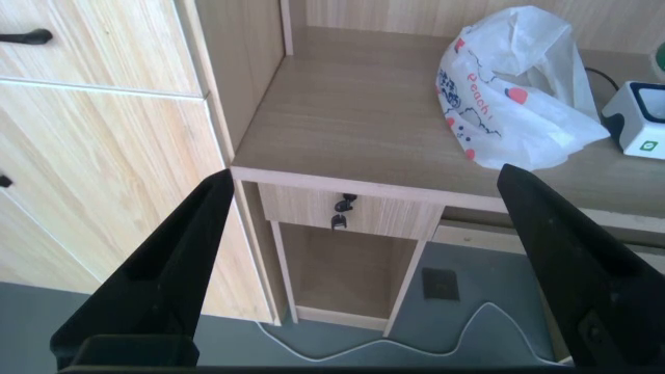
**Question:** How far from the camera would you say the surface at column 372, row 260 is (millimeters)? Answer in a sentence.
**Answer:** The surface at column 372, row 260 has a depth from the camera of 1041 millimeters.

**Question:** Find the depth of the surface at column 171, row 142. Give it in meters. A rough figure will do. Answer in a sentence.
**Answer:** The camera is separated from the surface at column 171, row 142 by 0.48 meters.

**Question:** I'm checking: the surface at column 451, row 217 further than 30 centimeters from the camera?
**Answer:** Yep.

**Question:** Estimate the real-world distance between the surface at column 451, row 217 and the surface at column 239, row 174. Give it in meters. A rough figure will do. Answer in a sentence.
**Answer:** As the crow flies, the surface at column 451, row 217 to the surface at column 239, row 174 is 0.34 meters.

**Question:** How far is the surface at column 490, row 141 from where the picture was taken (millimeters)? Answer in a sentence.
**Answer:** Seen from the camera, the surface at column 490, row 141 lies at a depth of 485 millimeters.

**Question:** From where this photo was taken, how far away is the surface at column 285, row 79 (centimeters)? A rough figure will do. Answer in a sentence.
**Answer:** From where the picture was taken, the surface at column 285, row 79 is about 63 centimeters away.

